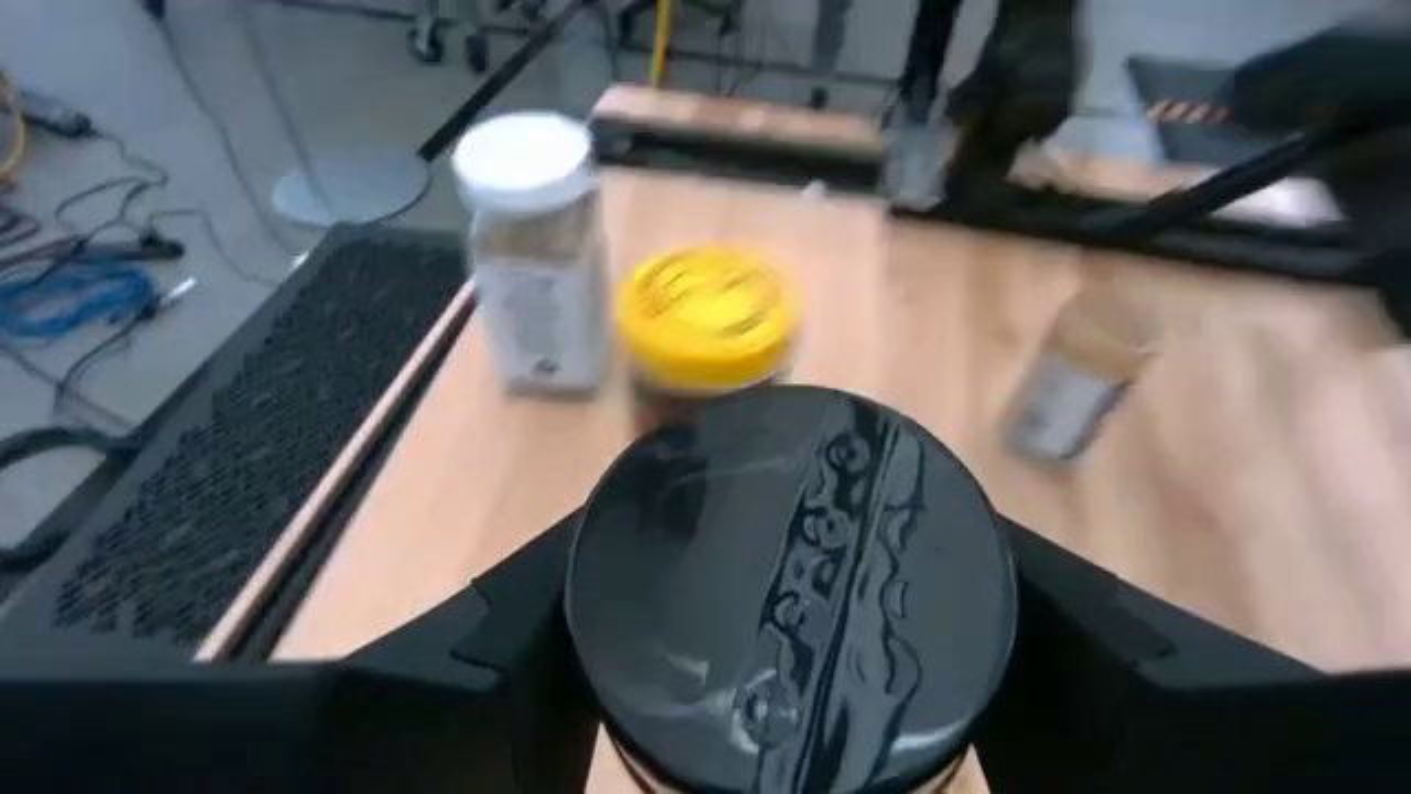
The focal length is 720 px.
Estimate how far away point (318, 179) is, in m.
1.910
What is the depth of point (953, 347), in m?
0.553
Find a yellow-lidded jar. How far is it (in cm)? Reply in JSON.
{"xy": [708, 305], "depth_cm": 18.5}
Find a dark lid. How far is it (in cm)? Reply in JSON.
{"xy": [790, 587], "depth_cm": 6.7}
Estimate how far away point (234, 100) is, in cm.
219.9
